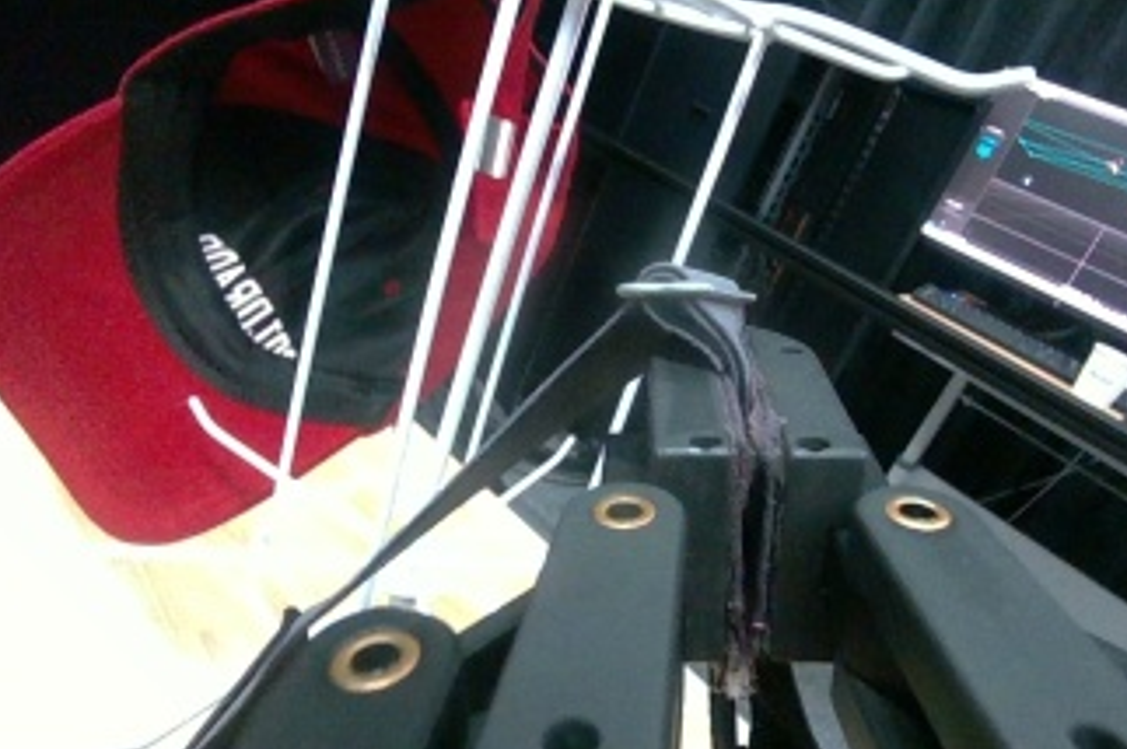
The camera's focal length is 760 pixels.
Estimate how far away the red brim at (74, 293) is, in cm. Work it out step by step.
Physical size: about 16.0 cm
Opposite edges: (8, 165), (196, 529)
Apparent size = sqrt((196 - 8)^2 + (529 - 165)^2) = 410 px
Depth = focal length * physical size / apparent size = 760 * 16.0 / 410 = 29.7 cm
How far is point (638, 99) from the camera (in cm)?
168.3
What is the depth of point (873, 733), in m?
0.07
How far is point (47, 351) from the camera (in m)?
0.32
